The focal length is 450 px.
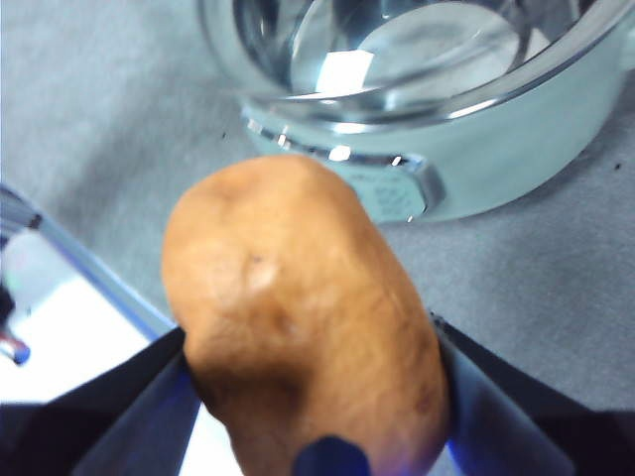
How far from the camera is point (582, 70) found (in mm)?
191

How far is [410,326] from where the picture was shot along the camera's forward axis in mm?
92

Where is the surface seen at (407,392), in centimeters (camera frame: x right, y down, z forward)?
(1.6, 3.0, 8.6)

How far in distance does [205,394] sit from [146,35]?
0.480m

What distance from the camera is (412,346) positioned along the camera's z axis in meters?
0.090

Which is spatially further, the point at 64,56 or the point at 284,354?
the point at 64,56

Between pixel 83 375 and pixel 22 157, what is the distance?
0.254 m

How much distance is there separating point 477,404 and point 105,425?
0.240ft

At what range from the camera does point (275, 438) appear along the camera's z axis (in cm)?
8.6

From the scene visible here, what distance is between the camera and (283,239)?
88 mm

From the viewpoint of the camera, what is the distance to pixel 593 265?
277mm

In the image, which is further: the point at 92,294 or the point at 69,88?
the point at 69,88

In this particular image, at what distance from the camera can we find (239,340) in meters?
0.085

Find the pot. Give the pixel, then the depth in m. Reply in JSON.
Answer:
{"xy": [467, 149], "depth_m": 0.210}

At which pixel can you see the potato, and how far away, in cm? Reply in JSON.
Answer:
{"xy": [303, 308], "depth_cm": 8.4}

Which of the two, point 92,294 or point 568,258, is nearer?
point 568,258

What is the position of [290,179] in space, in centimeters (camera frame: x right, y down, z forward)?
(-0.8, -1.2, 9.6)

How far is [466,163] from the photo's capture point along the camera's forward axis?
0.726 feet

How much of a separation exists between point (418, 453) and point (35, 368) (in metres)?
0.416
